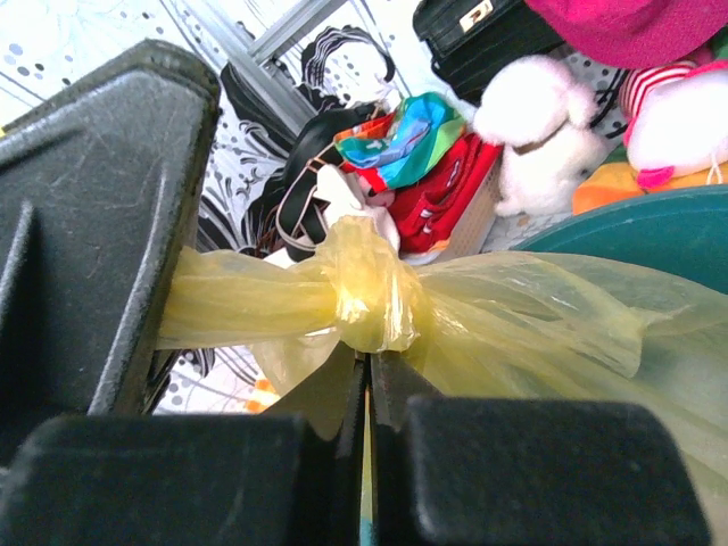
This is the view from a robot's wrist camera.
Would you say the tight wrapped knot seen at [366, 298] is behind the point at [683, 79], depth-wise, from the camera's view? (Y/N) N
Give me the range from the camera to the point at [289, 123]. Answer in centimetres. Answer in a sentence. Relative to the camera, the point at [289, 123] sits at a depth of 88.3 centimetres.
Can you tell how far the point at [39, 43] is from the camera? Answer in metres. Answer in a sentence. From the lens, the point at [39, 43] is about 0.596 metres away.
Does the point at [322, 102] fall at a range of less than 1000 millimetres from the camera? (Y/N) Y
